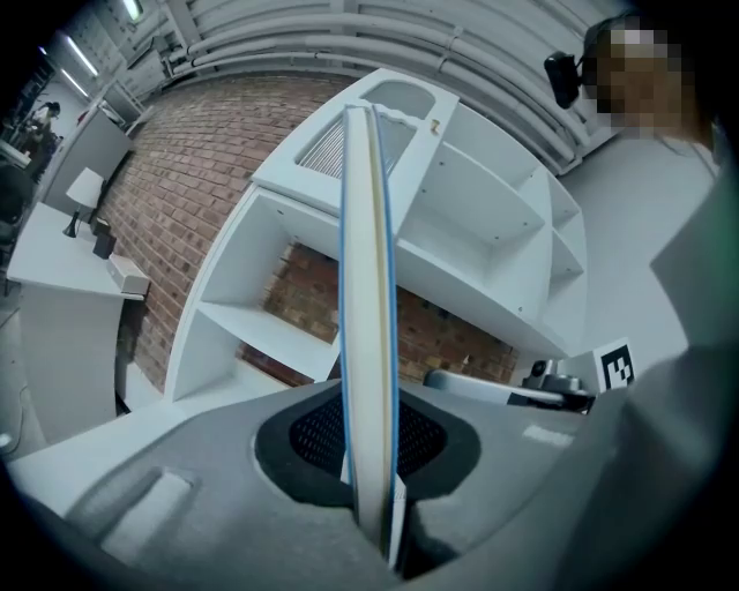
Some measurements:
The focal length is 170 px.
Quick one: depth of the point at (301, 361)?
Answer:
26.4 cm
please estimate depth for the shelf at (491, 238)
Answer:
54.5 cm
